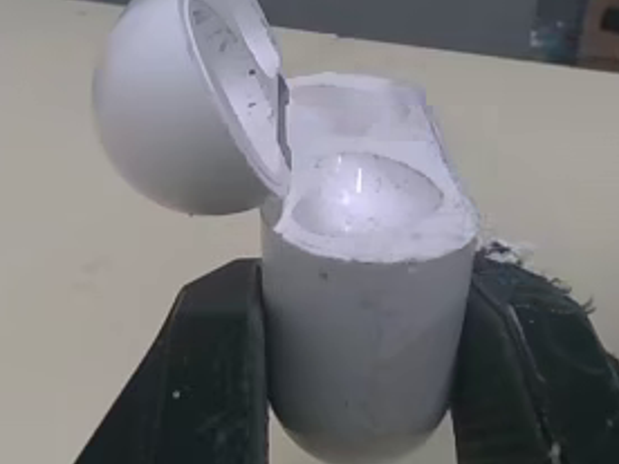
Estimate the camera's range to the white earbud case near 364,270. (in cm) Just the number.
Answer:
7.6
how far away is the surface at 288,153 from the white earbud case near 364,270
(in cm) Just the number.
Answer:
1.7
distance from camera to the surface at 288,153 (cm)? Just the number.
Answer:
8.7
Where along the depth axis is the surface at 234,462, counting from the camera (cm)? Just the number.
Answer:
6.4
